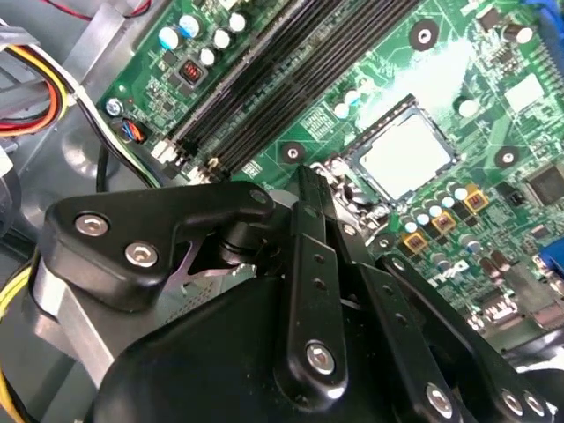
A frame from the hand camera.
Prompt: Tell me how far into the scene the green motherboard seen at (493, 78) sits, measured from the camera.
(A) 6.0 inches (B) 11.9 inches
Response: (A)

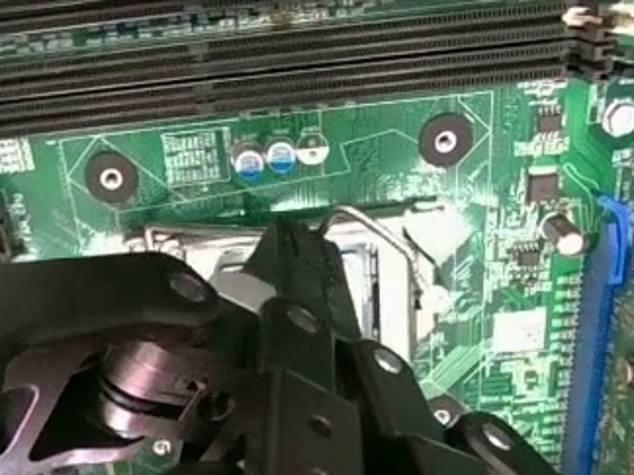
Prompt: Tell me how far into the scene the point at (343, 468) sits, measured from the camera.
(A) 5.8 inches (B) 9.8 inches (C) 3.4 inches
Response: (C)

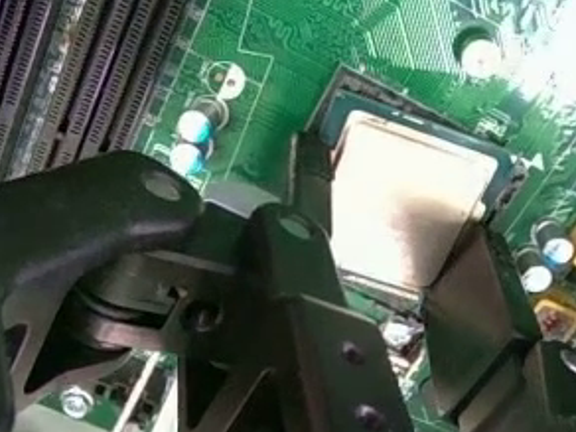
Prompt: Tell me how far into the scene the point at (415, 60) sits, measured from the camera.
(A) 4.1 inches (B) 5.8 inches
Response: (B)

